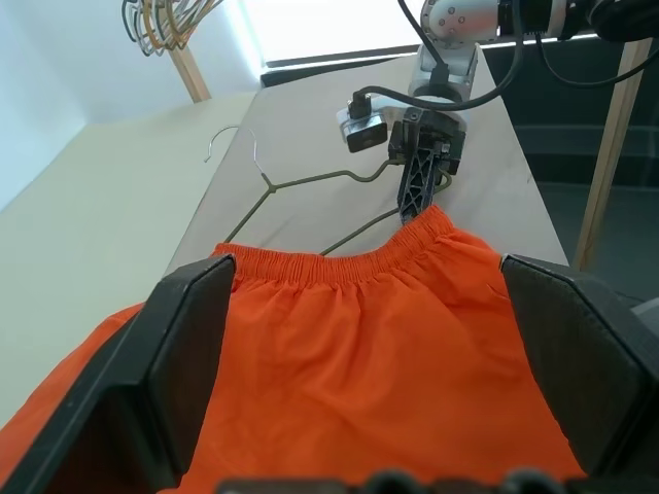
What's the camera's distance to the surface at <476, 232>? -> 37.0 cm
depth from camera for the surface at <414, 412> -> 25.5 cm
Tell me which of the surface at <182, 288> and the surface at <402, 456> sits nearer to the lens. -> the surface at <182, 288>
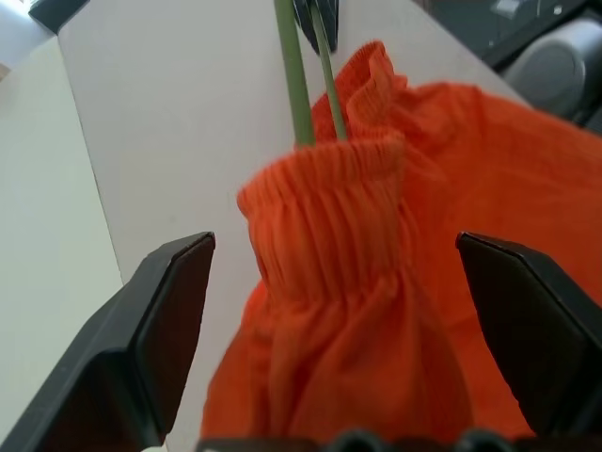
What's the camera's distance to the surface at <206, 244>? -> 9.0 cm
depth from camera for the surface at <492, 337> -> 8.5 cm
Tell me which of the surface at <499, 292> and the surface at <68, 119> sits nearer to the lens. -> the surface at <499, 292>
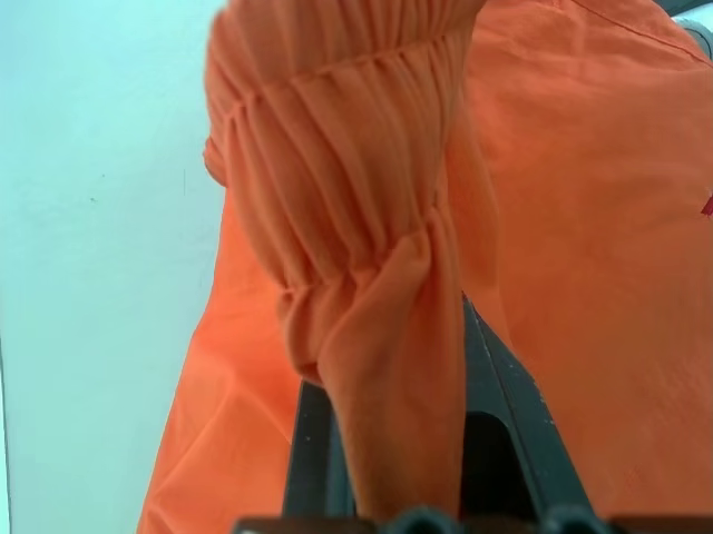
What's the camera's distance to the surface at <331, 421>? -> 6.5 cm
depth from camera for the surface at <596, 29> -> 17.8 cm
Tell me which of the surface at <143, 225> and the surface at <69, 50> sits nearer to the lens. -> the surface at <143, 225>
